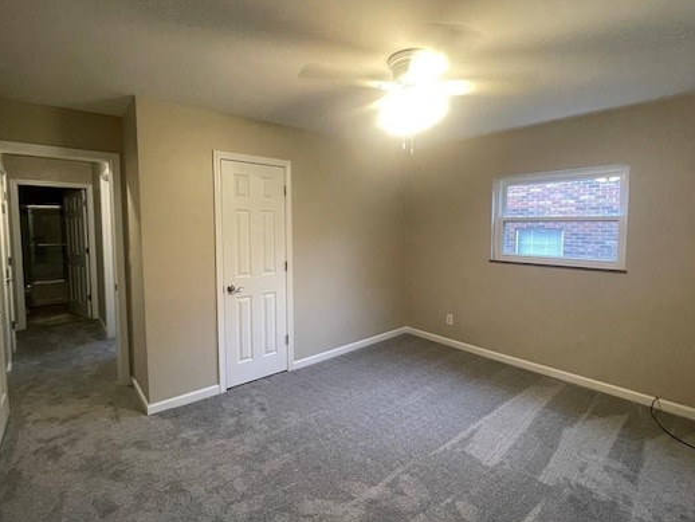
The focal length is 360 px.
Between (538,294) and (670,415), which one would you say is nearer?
(670,415)

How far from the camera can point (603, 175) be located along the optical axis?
298 cm

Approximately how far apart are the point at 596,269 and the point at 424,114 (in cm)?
212

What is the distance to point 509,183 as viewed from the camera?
363 centimetres

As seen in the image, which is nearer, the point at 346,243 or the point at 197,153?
the point at 197,153

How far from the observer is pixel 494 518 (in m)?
1.83

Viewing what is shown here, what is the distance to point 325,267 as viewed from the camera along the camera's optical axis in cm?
390

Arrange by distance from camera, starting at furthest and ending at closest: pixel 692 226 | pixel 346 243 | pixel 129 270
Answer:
pixel 346 243 > pixel 129 270 > pixel 692 226

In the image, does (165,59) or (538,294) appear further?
(538,294)

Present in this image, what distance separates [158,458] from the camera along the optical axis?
2.35m

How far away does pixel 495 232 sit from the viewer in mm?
3737

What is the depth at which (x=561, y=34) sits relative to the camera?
170cm

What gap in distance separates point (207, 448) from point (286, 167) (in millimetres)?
2362

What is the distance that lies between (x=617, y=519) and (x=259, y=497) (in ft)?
5.94

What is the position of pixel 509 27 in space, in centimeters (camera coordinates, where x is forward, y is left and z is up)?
(165, -77, 111)

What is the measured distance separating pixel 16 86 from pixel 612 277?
15.2ft

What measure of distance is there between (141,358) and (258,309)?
0.98 meters

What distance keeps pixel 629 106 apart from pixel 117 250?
4.43 m

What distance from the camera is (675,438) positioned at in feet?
7.99

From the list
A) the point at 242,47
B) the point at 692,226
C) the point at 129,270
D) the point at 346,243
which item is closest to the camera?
the point at 242,47

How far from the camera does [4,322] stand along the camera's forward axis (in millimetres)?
3707

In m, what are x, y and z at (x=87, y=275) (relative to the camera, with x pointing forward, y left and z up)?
(5.64, 3.88, -0.21)

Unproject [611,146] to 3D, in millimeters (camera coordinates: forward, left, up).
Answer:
(2887, -2194, 951)
